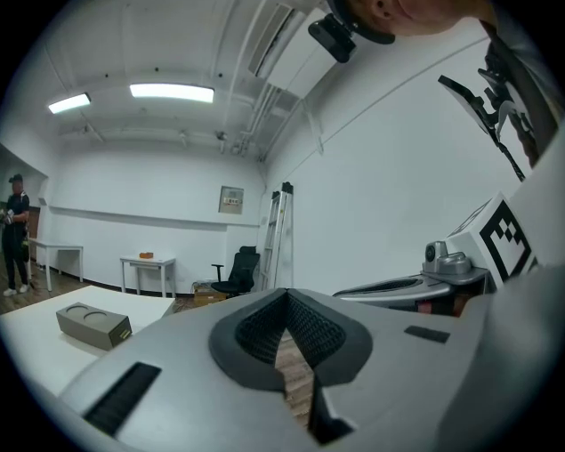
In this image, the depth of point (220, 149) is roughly 8.3 ft.
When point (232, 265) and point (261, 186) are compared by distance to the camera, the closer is point (232, 265).
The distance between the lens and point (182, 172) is 7.1 ft.
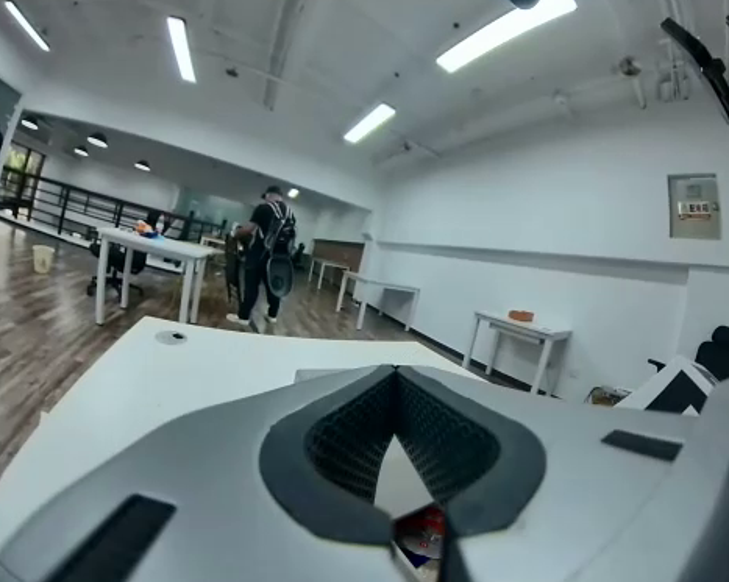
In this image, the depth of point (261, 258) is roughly 8.1 ft.
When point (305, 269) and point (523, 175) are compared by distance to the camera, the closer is point (523, 175).
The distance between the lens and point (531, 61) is 4.2 ft.
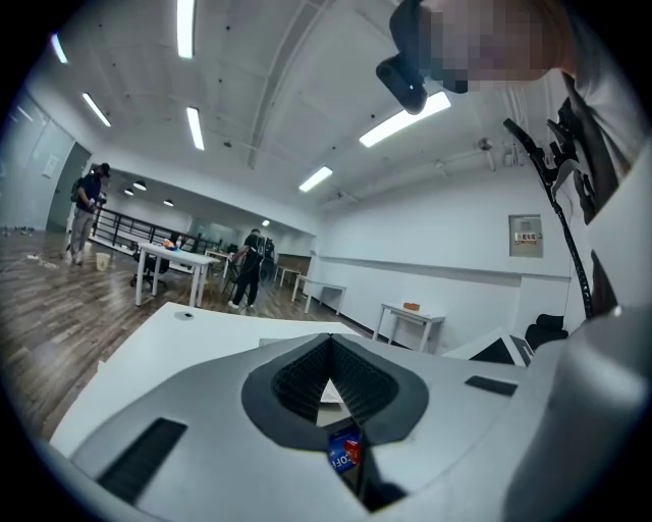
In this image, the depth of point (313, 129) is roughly 7.7 ft.
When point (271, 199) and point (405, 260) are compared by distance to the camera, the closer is point (405, 260).
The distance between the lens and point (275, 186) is 13.7 ft.
